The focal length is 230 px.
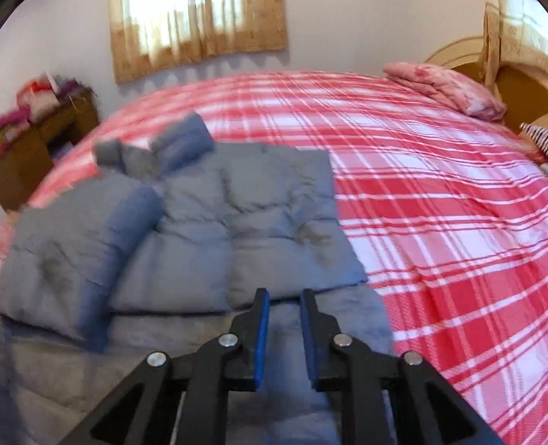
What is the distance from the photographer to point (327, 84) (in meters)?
0.746

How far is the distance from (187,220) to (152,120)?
54.4 centimetres

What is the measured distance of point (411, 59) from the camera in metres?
1.302

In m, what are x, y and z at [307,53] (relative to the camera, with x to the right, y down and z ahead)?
(0.274, -1.456, 1.599)

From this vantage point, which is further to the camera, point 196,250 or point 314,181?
point 314,181

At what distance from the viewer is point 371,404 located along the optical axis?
1.69 inches

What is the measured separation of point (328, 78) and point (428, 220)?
2.846 feet

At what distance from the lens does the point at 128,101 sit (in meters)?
1.646

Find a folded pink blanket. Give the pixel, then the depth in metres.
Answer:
(446, 88), 0.657 metres

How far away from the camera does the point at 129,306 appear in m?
0.144

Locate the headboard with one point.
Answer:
[515, 77]

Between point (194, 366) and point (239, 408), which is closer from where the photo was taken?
point (194, 366)

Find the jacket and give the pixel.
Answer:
[195, 225]

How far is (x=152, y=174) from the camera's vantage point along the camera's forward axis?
300 mm

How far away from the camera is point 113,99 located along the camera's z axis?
1.578m

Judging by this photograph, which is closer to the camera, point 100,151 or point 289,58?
point 100,151

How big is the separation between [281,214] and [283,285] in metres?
0.074

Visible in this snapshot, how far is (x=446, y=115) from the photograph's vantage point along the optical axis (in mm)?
568

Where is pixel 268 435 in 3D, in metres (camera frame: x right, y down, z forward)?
(-0.004, 0.112, 0.085)

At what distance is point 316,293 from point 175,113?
25.47 inches
